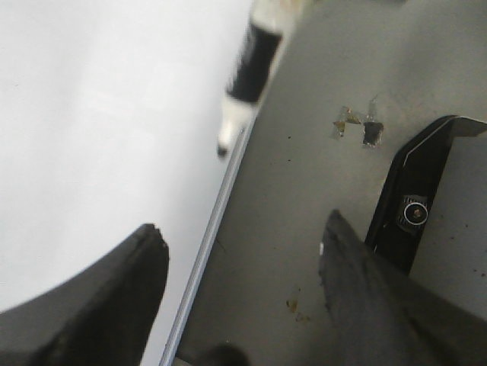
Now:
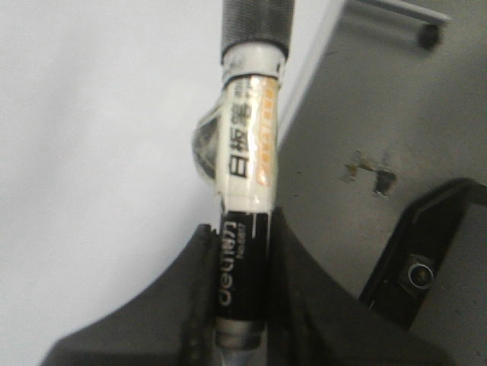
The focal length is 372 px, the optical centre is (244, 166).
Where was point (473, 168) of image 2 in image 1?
[457, 105]
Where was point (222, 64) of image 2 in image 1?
moved
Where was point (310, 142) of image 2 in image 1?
[295, 106]
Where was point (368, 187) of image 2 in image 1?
[357, 140]
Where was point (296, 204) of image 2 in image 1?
[291, 167]
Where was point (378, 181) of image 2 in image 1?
[366, 132]
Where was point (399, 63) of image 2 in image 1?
[372, 14]
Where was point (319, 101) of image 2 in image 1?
[299, 64]
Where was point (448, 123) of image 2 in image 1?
[427, 65]
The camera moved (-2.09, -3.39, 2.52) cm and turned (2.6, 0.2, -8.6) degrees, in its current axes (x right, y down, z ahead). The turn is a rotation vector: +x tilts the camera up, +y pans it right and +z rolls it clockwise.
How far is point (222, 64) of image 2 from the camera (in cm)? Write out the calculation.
In image 1: it moved, so can't triangulate
Estimated depth ≈ 12.3 cm
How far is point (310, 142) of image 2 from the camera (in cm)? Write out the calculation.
In image 1: (295, 106)
Lens distortion: small
Corrected for the turn = (295, 106) rotated by (-2.6, -0.2, 8.6) degrees = (300, 131)
Disparity in y = 131 - 142 = -11 px
Pixels from centre = 131 - 166 = -35 px
Depth = (focal length * move down - pixels from centre * move ahead) / disparity = (372 * (-3.39) - (-35) * 2.52) / (-11) = (-1261.08 - (-88.2)) / (-11) = -1172.88 / (-11) = 106.6 cm
